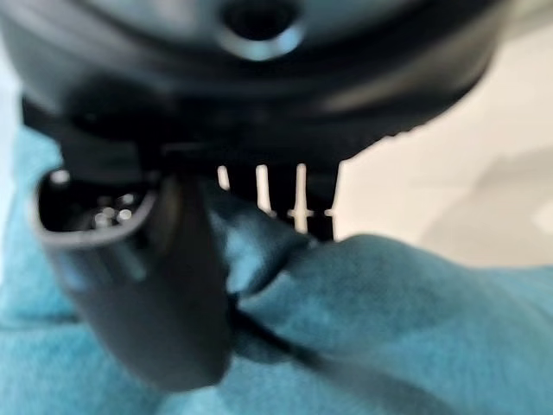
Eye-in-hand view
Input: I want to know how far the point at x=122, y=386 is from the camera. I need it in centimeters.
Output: 9.4 centimeters.
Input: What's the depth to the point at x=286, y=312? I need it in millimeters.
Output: 88 millimeters.
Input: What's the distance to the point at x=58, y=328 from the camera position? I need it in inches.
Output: 3.6 inches.
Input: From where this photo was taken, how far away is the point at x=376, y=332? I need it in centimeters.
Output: 9.9 centimeters.
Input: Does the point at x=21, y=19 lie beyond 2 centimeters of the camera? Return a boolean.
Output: True
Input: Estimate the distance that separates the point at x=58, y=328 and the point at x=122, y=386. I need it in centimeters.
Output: 3.1 centimeters.
